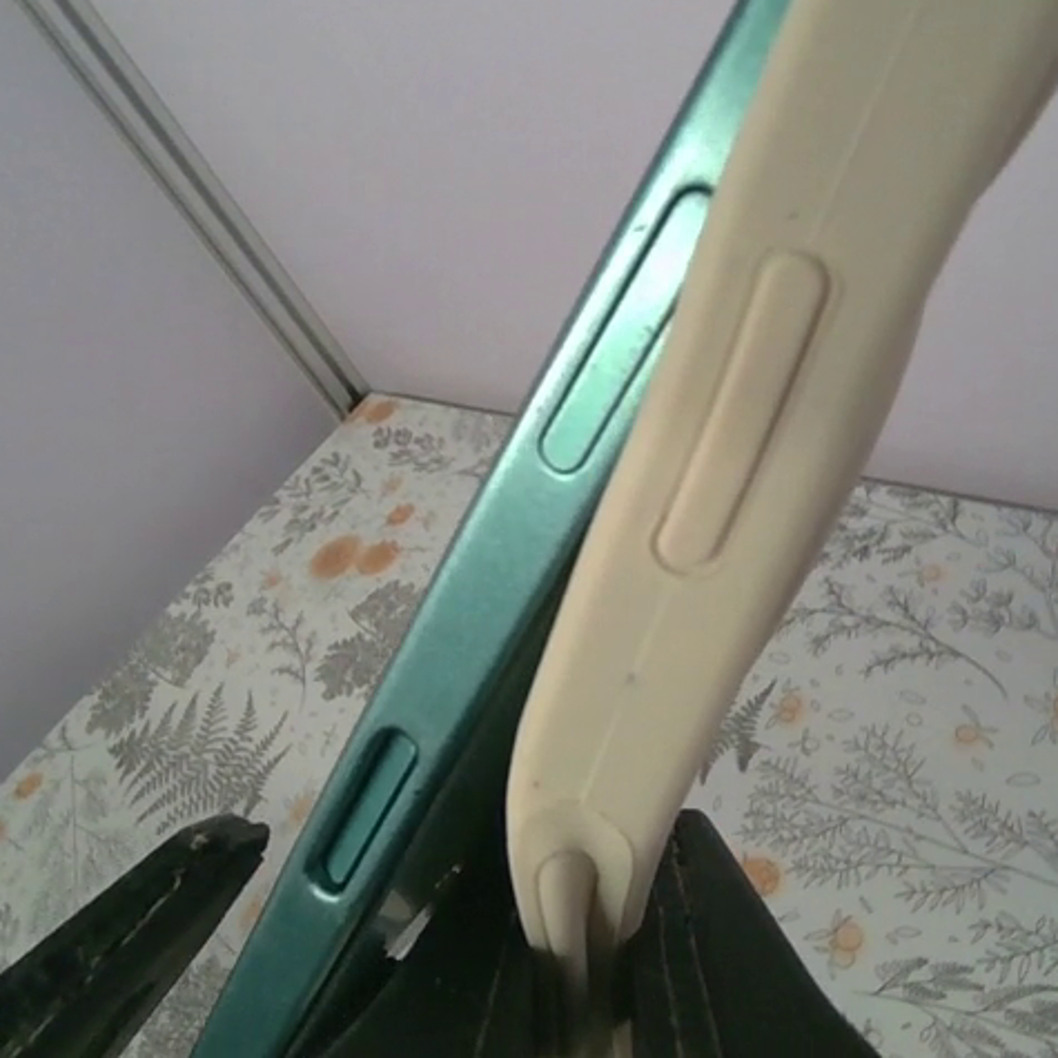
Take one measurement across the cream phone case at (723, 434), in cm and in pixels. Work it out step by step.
Real size ≈ 1.2 cm
Endpoints: (647, 396), (844, 496)
Size in the image = sqrt((844 - 647)^2 + (496 - 396)^2) = 221 px
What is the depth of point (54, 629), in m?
0.71
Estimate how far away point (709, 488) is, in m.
0.05
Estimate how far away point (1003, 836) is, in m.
0.36
